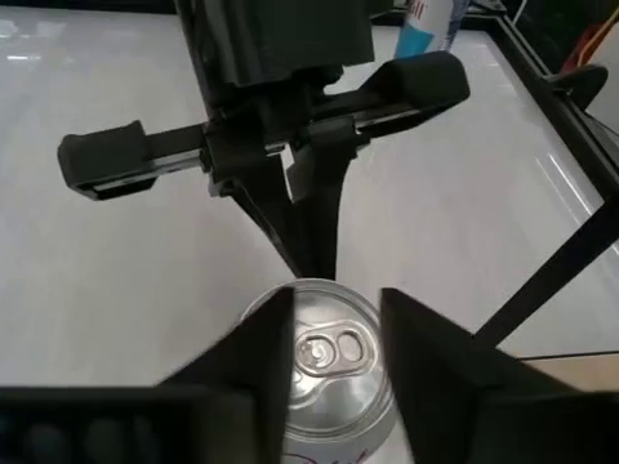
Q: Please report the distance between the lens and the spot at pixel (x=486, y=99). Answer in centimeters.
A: 45.6 cm
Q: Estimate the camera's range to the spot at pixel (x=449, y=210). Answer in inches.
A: 13.8 in
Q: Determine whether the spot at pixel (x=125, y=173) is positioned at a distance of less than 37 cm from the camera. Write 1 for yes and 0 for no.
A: 1
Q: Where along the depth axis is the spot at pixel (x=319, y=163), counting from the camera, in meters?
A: 0.170 m
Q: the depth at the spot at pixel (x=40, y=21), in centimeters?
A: 43.9 cm
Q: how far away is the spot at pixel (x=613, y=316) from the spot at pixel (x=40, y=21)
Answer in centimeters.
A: 60.1 cm
